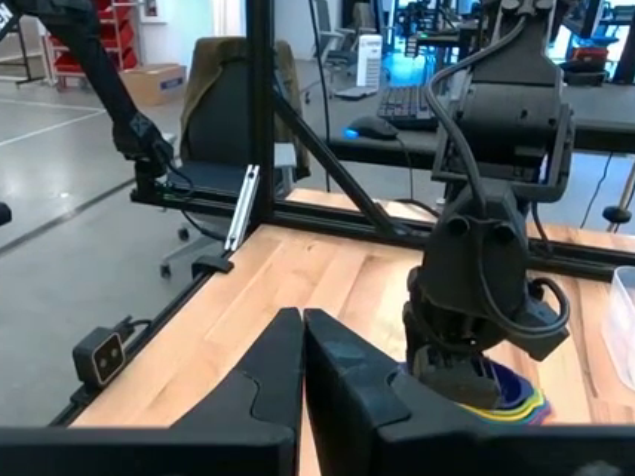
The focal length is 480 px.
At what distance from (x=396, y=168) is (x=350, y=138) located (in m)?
0.14

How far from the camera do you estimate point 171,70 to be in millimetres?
5574

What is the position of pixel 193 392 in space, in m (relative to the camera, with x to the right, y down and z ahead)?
(-0.130, 0.162, 0.489)

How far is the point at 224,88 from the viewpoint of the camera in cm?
223.8

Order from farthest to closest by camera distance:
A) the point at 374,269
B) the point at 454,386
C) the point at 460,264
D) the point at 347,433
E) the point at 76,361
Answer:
the point at 374,269
the point at 76,361
the point at 454,386
the point at 460,264
the point at 347,433

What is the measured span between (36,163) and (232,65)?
7.516 ft

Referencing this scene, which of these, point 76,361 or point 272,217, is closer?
point 76,361

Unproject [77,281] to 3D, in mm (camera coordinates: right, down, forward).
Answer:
(-1148, 206, 2177)

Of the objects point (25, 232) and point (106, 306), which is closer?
point (106, 306)

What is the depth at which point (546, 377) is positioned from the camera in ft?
1.82

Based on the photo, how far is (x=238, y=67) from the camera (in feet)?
7.22

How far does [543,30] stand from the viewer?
14.68 inches

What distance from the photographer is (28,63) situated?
5875 millimetres

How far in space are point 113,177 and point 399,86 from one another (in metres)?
2.51

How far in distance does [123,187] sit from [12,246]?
950 mm

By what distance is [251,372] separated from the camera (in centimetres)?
7.2

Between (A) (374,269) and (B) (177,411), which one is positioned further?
(A) (374,269)

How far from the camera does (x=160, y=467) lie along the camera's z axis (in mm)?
34

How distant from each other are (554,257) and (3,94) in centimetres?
652.2

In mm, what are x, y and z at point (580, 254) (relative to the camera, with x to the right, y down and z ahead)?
(402, 26, 792)

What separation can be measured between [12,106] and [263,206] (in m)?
5.55

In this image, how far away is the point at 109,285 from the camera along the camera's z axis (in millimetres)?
2156

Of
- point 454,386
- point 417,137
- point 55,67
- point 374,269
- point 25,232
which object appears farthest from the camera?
point 55,67
